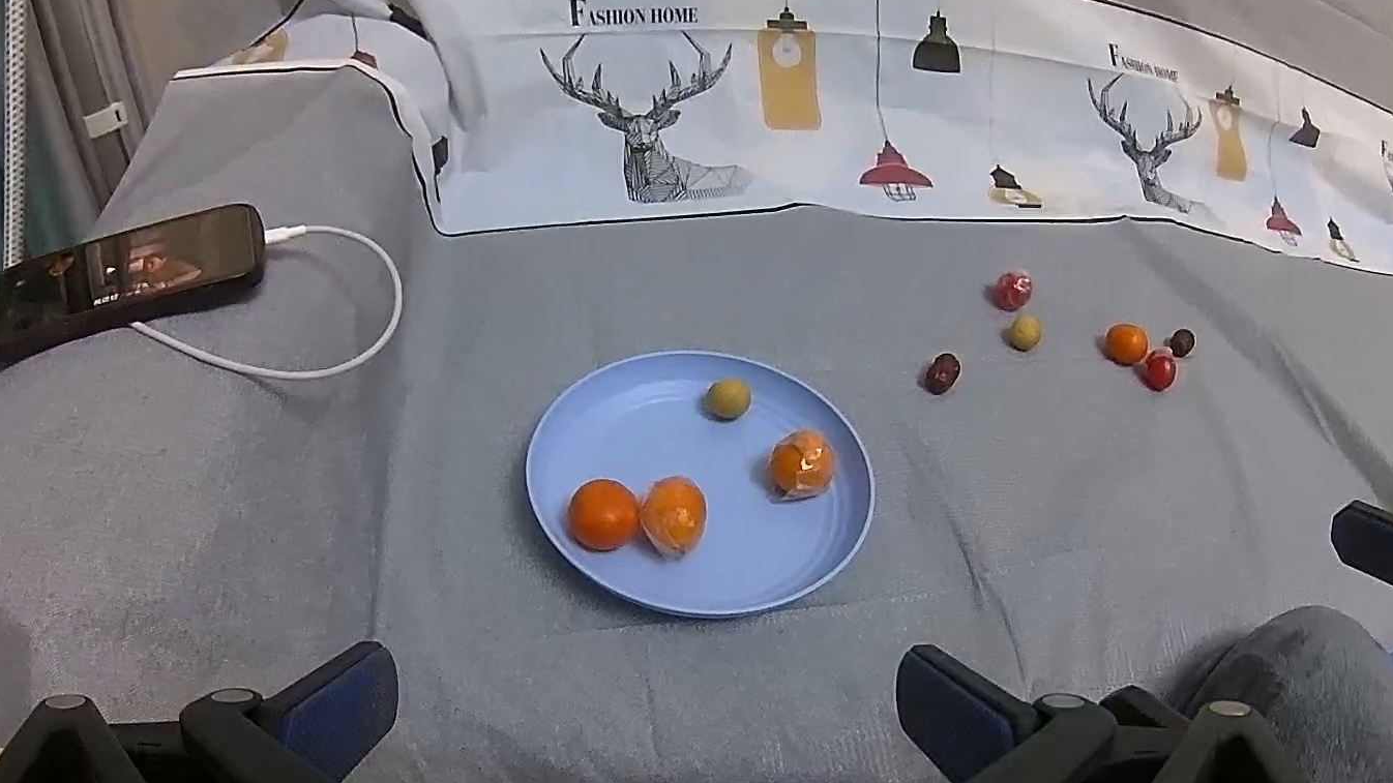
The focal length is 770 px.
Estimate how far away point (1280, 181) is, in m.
0.754
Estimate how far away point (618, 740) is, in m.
0.360
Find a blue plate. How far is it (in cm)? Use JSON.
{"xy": [634, 572], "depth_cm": 41.5}
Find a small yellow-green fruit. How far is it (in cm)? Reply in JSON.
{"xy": [728, 398], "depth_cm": 48.5}
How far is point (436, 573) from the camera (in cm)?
41.4
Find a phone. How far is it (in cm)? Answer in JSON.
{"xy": [119, 282], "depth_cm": 30.5}
